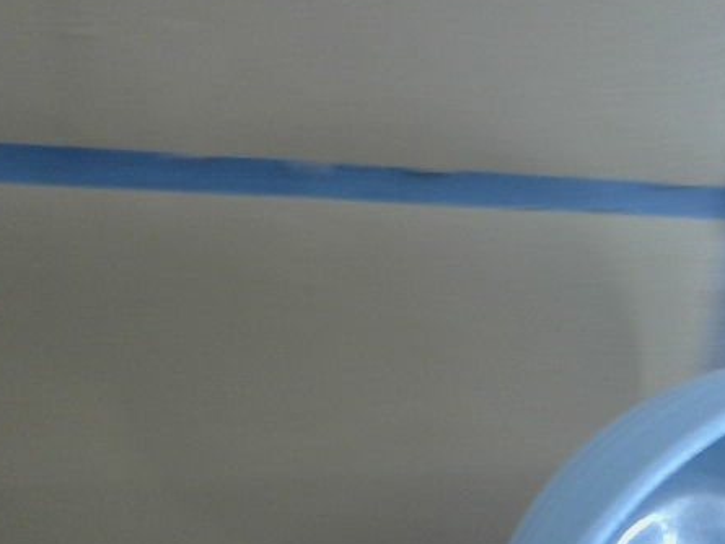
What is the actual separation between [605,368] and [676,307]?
28mm

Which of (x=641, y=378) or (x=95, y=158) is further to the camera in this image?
(x=641, y=378)

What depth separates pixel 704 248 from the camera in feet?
0.704

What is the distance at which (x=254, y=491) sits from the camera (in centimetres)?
20.0

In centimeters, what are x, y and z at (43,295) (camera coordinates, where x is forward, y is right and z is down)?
(18.9, -7.6, 0.6)

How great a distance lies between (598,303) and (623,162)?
0.041 m

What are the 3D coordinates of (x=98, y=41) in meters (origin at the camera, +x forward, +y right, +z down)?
(0.186, -0.063, -0.055)

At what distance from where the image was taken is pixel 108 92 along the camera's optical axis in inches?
7.40

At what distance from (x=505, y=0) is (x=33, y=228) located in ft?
0.431

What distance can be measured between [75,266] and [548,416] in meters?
0.129

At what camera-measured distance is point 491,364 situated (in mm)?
205

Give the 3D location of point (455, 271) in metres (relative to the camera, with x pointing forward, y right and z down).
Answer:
(0.201, 0.025, 0.000)

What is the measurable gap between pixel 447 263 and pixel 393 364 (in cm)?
3.0

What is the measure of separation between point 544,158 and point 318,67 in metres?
0.066

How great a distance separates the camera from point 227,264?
19.3cm

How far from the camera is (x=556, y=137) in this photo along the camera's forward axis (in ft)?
0.675

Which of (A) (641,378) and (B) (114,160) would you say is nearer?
(B) (114,160)

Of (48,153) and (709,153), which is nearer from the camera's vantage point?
(48,153)

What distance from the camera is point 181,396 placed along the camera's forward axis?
7.69 inches

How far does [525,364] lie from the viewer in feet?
0.677

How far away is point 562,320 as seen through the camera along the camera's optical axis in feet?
0.676
